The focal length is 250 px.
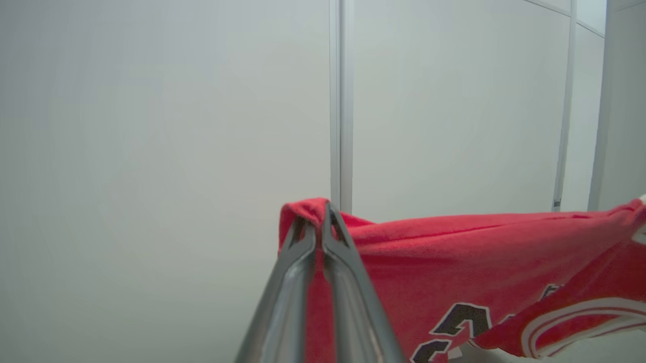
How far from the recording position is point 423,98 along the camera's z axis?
639 mm

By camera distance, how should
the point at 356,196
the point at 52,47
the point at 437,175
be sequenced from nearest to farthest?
the point at 52,47, the point at 356,196, the point at 437,175

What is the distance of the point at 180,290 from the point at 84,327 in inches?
7.22

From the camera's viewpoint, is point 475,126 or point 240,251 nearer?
point 240,251

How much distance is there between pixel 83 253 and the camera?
0.433 meters

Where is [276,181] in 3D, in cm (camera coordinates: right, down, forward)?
(-9.6, 1.5, 54.0)

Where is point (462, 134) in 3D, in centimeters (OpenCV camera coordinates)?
(40.6, -11.3, 70.6)

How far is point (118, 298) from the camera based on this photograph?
0.459 meters

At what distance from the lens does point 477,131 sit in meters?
0.723

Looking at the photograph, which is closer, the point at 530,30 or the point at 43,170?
the point at 43,170

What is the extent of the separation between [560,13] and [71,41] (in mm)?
1306

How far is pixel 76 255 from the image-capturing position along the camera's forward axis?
1.408ft

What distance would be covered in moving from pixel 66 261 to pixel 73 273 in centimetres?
2.5

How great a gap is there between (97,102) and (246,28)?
11.56 inches

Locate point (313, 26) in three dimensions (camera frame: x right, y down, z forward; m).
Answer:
(-0.015, -0.311, 0.519)

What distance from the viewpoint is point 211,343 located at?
534 mm

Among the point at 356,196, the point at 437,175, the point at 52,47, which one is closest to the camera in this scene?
the point at 52,47

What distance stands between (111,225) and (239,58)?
39.2 cm

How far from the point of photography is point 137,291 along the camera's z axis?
18.44 inches

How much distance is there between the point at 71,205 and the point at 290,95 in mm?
445

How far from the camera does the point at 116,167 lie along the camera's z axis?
0.434 m

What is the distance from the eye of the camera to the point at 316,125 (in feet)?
1.806
